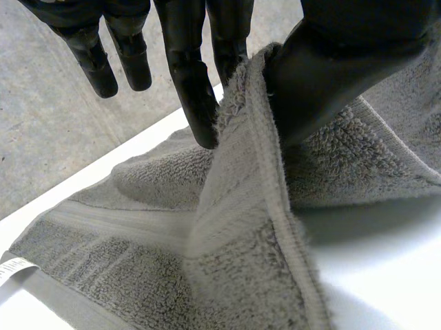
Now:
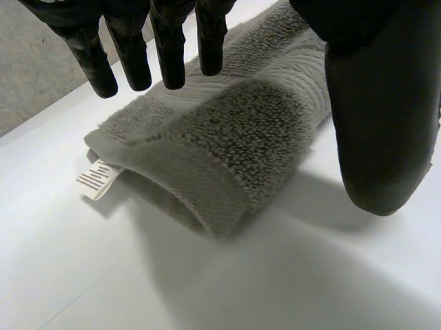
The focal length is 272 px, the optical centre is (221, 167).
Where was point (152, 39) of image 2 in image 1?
[114, 149]
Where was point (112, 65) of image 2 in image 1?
[73, 175]
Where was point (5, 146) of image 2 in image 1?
out of view
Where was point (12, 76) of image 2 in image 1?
out of view
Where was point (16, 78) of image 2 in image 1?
out of view
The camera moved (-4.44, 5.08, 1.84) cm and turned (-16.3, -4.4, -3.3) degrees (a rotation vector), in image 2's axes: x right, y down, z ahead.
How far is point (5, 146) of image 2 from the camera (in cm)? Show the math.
Same point in image 1: out of view, so can't triangulate
Depth by eye ≈ 46.8 cm
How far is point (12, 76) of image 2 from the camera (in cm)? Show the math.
Same point in image 1: out of view, so can't triangulate
Depth by eye ≈ 51.0 cm
